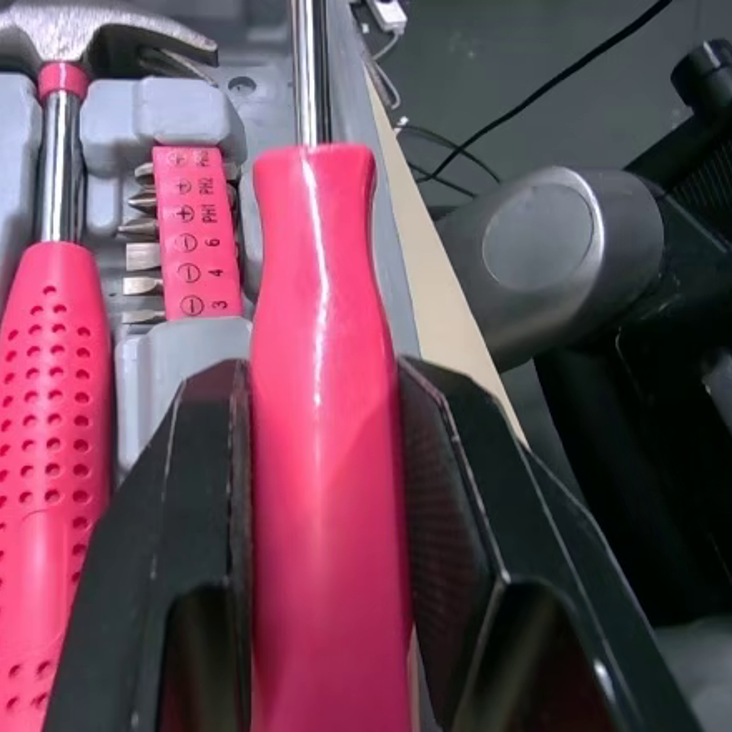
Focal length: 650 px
the bit holder at 188,232 how wide -> Approx. 1.4 cm.
Need the closer of the pink-handled hammer at 52,331 and the pink screwdriver at 320,416 to the camera. -> The pink screwdriver.
Camera-to-bit holder at 188,232 range? -> Approx. 12.1 cm.
